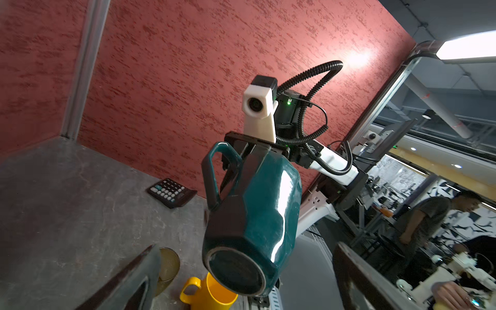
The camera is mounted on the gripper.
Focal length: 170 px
Q: How much reach is still needed along the approach axis to get level with the teal mug seen at <250, 233>? Answer in millimetres. No need to be exact.
A: 20
Q: If I wanted my jaws lined up with the teal mug seen at <250, 233>, how far would I slide sideways? Answer in millimetres. No need to be exact. Positive means right.
A: 3
